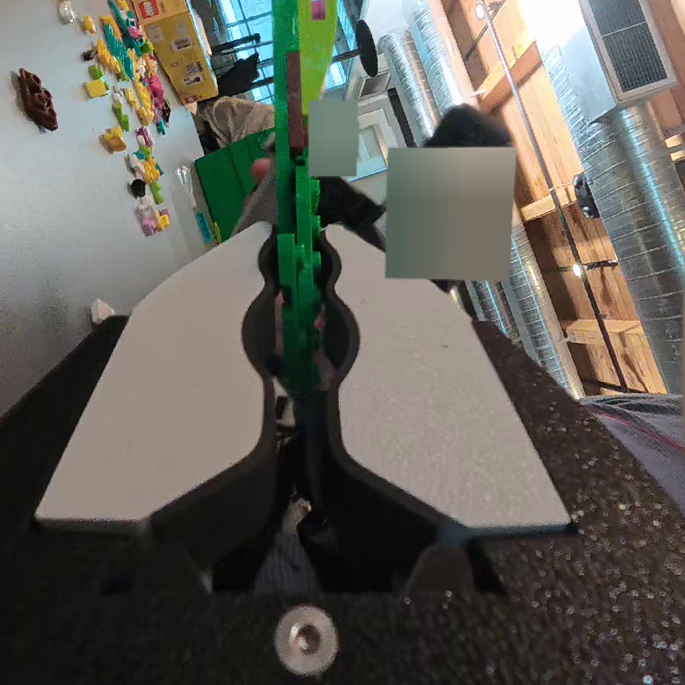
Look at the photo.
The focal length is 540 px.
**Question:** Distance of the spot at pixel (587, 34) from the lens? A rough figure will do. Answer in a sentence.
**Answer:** In camera coordinates, the spot at pixel (587, 34) has a depth of 2.54 meters.

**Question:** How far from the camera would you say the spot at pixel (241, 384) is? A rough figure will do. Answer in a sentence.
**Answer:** By my estimate, the spot at pixel (241, 384) is 0.08 meters from the camera.

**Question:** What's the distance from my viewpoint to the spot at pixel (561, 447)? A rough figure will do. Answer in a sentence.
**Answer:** Looking through the camera, the spot at pixel (561, 447) is about 0.08 meters away.

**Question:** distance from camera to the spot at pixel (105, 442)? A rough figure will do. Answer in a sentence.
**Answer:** From the viewpoint of this photo, the spot at pixel (105, 442) is 0.07 meters away.

